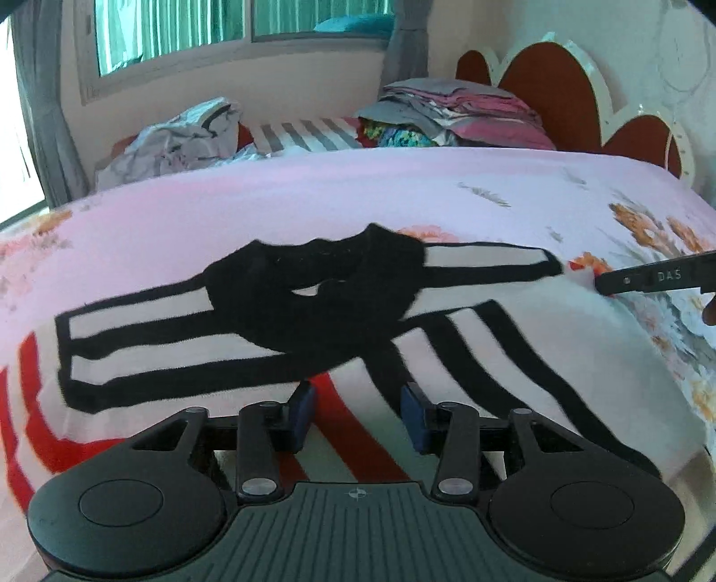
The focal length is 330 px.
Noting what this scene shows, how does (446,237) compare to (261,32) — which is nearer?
(446,237)

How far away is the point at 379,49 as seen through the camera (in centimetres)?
136.9

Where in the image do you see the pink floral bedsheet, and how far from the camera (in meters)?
(313, 197), 0.303 meters

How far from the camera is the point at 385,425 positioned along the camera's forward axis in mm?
145

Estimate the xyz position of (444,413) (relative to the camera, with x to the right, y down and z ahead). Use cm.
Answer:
(2.8, 3.3, 10.1)

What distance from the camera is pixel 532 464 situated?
0.063 m

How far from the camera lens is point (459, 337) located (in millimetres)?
184

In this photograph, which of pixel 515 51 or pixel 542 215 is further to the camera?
pixel 515 51

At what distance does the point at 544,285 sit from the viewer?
0.227 meters

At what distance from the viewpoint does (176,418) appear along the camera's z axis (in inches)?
3.39

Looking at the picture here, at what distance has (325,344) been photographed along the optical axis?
0.605 ft

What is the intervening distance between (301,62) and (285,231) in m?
1.556

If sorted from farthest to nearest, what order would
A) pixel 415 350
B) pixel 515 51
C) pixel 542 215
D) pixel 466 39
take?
pixel 466 39 > pixel 515 51 > pixel 542 215 > pixel 415 350

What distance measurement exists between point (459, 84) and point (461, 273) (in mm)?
1046

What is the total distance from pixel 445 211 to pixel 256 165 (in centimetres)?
22.5

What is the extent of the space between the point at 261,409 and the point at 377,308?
0.120 m

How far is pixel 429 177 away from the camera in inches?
13.83

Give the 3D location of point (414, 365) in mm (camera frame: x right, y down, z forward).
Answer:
(29, 29, 171)
